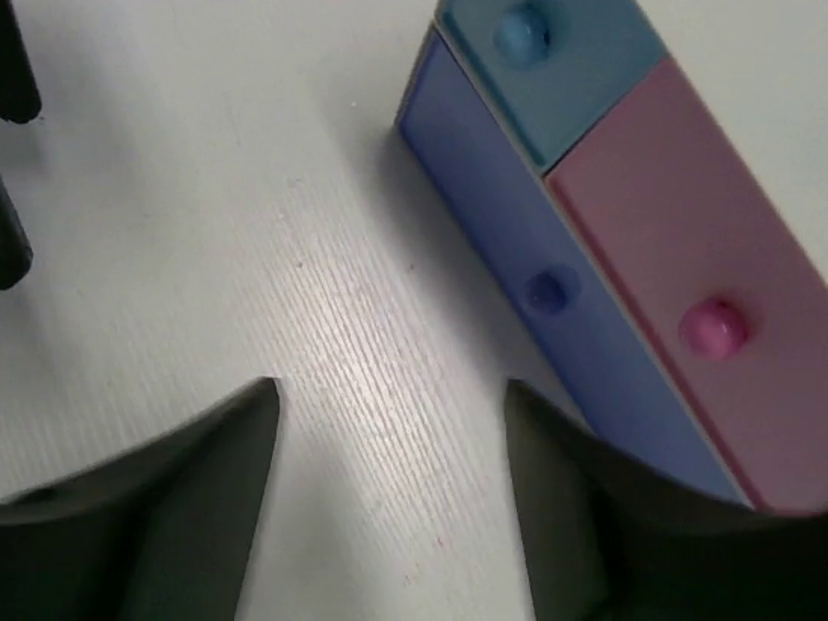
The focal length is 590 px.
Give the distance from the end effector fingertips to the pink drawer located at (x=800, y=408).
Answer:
About 12.6 centimeters.
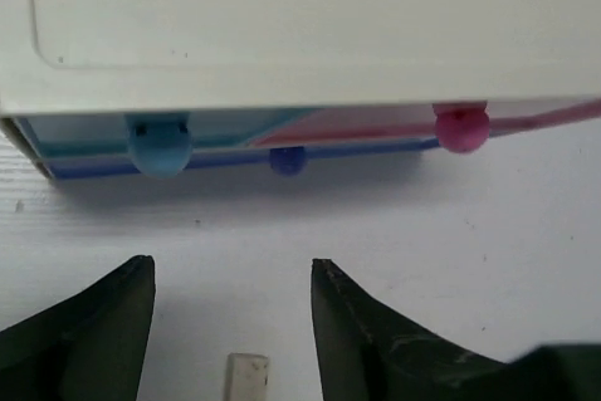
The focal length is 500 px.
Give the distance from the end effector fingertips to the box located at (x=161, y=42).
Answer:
About 7.0 centimeters.
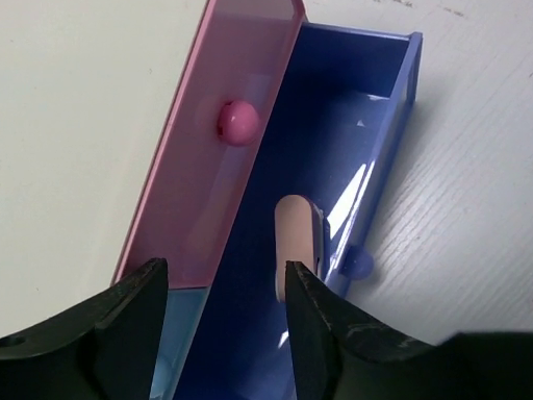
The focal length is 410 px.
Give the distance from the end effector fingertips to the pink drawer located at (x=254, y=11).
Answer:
About 10.3 centimeters.
